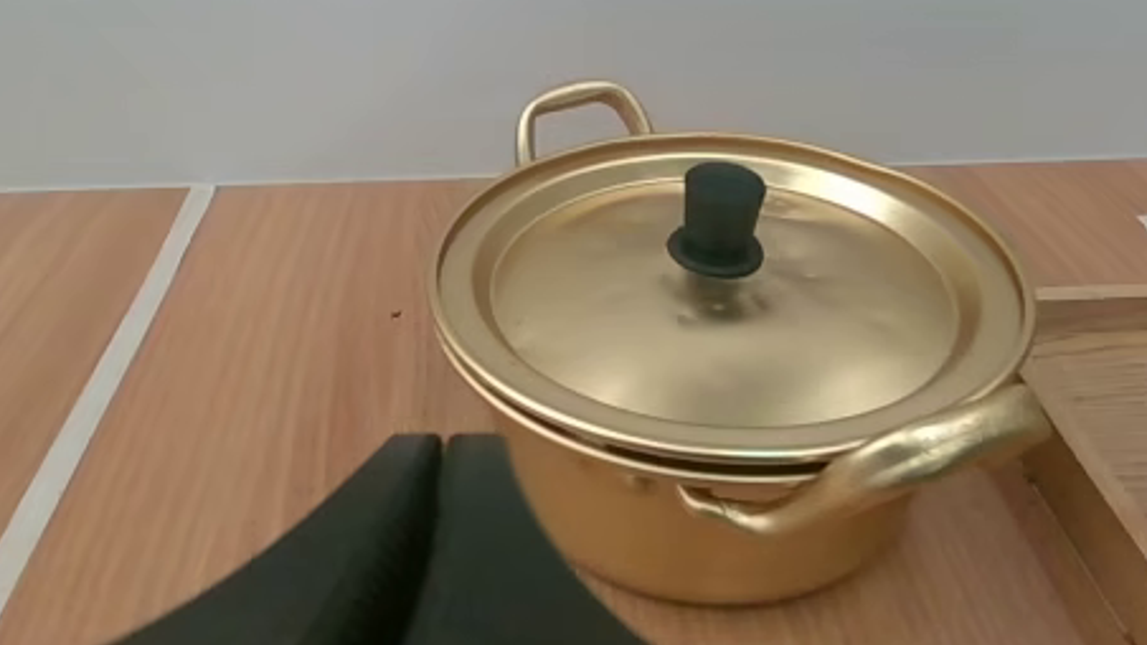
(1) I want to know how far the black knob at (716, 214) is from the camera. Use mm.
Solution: 274 mm
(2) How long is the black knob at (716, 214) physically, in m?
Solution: 0.033 m
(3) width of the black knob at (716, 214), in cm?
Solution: 2.1 cm
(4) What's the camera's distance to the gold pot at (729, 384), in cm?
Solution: 24.6 cm
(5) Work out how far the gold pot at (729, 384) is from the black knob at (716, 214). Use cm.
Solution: 5.2 cm
